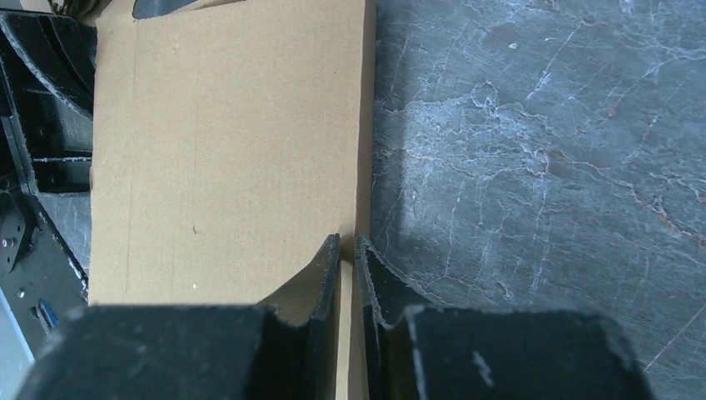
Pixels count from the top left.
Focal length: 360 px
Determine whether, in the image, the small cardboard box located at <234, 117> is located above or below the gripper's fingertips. above
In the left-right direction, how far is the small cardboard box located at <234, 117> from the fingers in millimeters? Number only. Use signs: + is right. -59
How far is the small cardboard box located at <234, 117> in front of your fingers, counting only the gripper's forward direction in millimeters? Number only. 69
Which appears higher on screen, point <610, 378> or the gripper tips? the gripper tips
